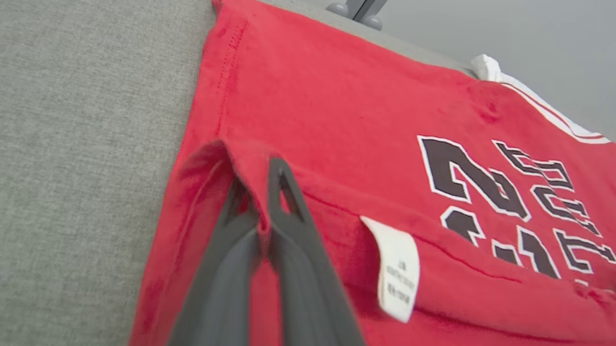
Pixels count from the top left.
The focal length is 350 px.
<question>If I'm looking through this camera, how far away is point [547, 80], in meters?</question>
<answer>0.731 meters</answer>
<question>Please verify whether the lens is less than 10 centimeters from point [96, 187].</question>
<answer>No</answer>
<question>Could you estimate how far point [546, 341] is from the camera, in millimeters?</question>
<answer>189 millimeters</answer>
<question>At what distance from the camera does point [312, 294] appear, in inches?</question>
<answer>2.7 inches</answer>
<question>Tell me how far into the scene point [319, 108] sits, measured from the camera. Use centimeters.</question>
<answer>20.9 centimeters</answer>
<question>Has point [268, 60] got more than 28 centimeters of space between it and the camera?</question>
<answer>No</answer>
